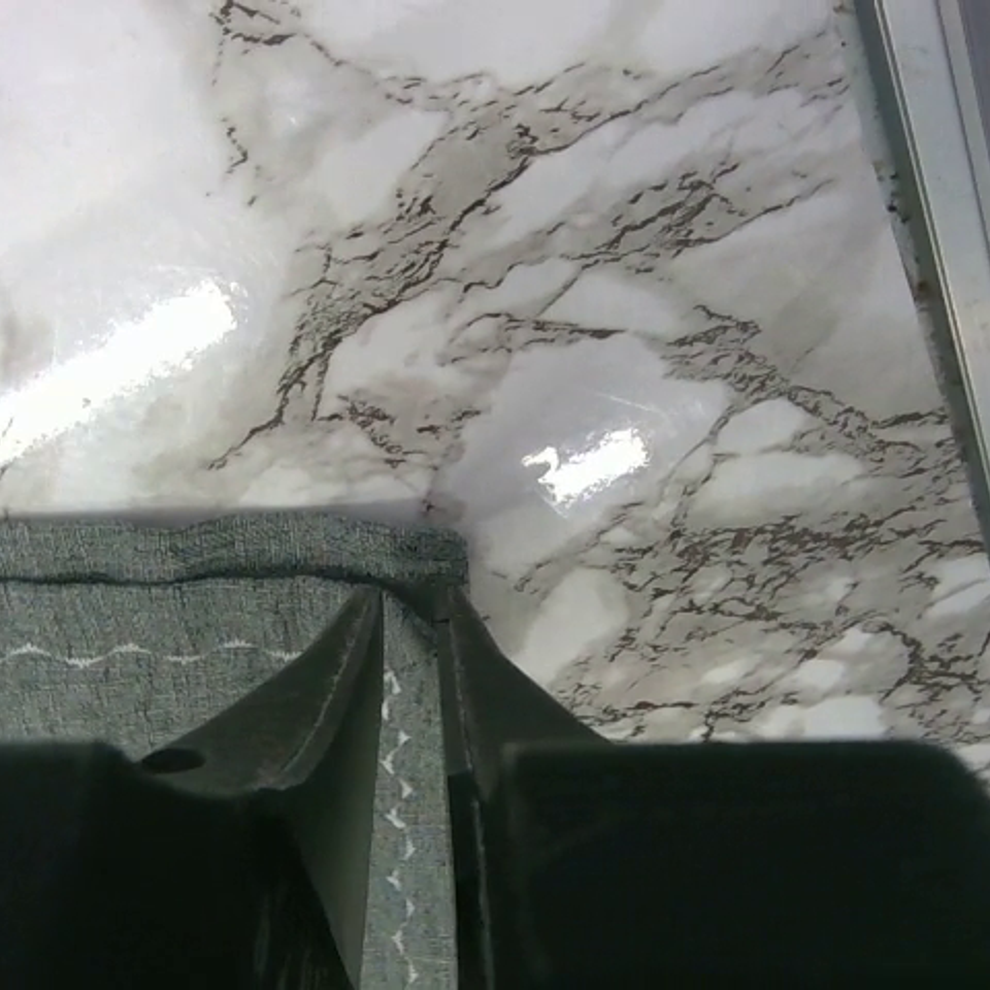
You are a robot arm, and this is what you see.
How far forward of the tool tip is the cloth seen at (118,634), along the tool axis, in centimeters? 1 centimeter more.
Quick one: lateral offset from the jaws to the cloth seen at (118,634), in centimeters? Close to 6 centimeters left.
